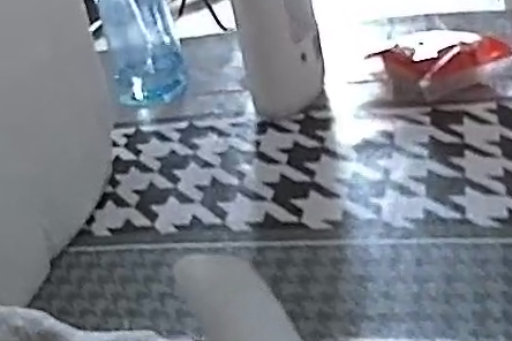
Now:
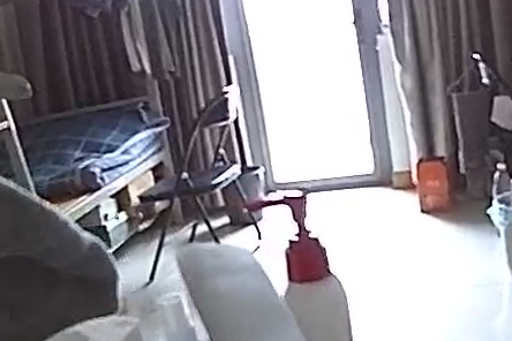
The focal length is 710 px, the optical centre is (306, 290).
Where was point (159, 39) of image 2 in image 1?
out of view
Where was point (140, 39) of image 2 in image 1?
out of view
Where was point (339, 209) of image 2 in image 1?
out of view
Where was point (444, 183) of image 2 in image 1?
out of view
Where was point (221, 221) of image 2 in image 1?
out of view
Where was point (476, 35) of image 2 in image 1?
out of view
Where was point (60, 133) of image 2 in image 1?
out of view
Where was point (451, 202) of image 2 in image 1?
out of view
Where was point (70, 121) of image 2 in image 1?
out of view
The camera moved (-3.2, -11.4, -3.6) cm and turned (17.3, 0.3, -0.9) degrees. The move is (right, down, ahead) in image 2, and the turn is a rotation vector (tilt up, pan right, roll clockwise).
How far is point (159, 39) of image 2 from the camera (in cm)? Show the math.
Same point in image 1: out of view, so can't triangulate
Depth ≈ 366.4 cm
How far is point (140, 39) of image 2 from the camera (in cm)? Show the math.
Same point in image 1: out of view, so can't triangulate
Depth ≈ 342.1 cm
